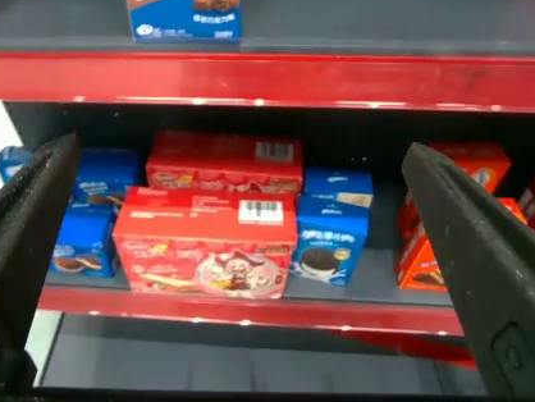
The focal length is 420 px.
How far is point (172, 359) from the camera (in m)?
0.980
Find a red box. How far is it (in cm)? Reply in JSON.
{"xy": [204, 241], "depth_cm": 57.5}
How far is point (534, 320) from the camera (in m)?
0.078
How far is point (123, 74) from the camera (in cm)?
36.6
